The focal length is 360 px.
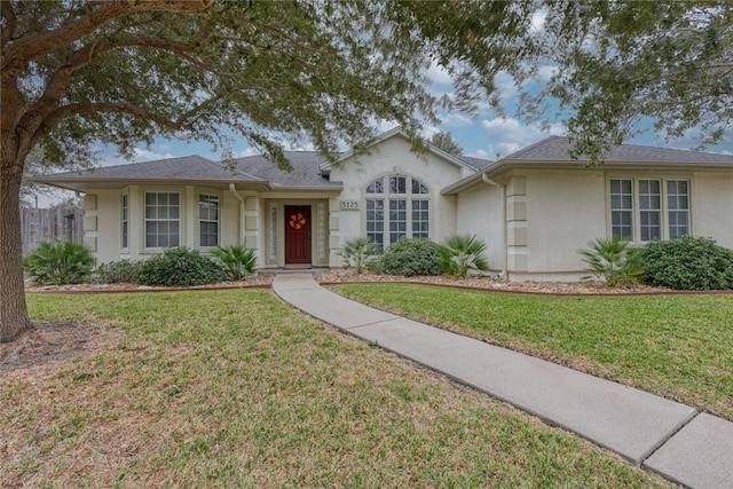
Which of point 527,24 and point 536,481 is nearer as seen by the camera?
point 536,481

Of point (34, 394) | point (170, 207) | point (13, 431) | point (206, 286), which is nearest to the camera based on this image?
point (13, 431)

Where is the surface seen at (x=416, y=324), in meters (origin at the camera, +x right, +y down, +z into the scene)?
(0.75, 1.21, 5.48)

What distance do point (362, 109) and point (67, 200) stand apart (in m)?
31.6

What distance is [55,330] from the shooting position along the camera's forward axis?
5.12m

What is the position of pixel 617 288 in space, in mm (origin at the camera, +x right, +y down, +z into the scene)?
(5899, 1021, 8555)

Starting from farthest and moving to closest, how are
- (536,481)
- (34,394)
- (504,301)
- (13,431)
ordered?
(504,301) > (34,394) > (13,431) > (536,481)

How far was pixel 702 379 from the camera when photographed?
347 cm

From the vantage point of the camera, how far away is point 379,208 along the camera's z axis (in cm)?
1332

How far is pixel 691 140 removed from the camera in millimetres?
6816

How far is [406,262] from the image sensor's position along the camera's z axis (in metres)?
10.9

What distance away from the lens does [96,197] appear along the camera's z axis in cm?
1161

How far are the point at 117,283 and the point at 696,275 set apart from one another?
14175 mm

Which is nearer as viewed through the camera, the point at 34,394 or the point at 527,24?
the point at 527,24

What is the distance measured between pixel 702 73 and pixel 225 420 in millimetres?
6102

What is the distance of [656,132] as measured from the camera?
5977 mm

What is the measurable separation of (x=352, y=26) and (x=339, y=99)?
4.36ft

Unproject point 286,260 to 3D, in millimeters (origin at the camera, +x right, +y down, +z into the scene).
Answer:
(-3004, 605, 13758)

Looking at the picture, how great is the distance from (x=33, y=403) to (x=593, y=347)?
5647mm

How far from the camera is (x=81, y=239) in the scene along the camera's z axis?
13.5m

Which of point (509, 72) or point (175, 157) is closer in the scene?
point (509, 72)

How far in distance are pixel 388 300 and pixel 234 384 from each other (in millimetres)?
4045

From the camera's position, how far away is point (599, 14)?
2631mm
